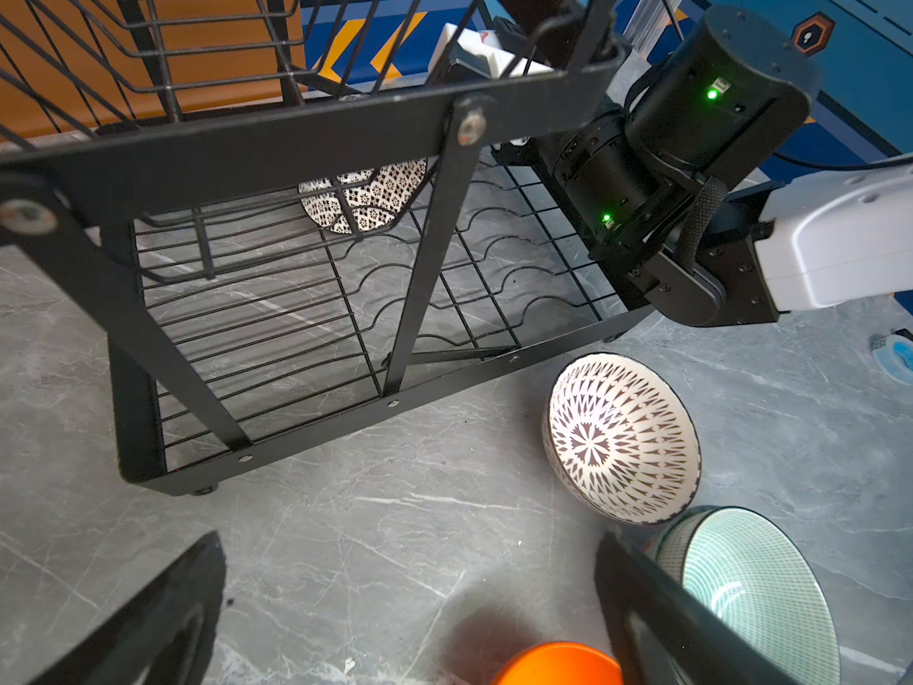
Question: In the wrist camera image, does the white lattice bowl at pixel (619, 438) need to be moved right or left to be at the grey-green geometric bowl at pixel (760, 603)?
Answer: right

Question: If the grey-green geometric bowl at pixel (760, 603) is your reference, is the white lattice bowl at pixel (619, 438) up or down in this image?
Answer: up

